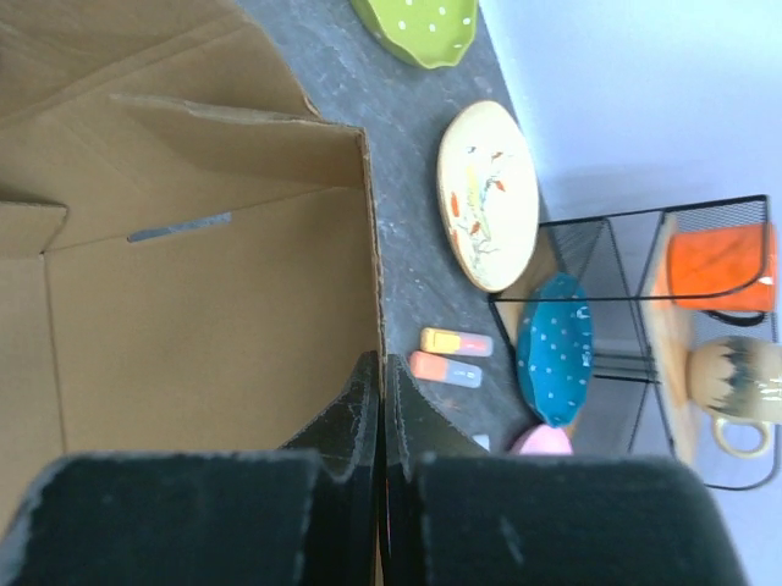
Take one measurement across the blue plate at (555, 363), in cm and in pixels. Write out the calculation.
Actual size ≈ 18.7 cm
Edge pixels: (555, 276), (555, 426)
Apparent size = 426 - 276 = 150 px
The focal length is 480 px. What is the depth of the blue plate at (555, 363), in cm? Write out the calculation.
Distance = focal length · actual size / apparent size = 480 · 18.7 / 150 = 59.8 cm
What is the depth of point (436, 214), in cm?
47.2
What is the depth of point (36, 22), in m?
0.122
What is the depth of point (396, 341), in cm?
42.8
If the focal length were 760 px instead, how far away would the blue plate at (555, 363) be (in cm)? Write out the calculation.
Distance = focal length · actual size / apparent size = 760 · 18.7 / 150 = 94.7 cm
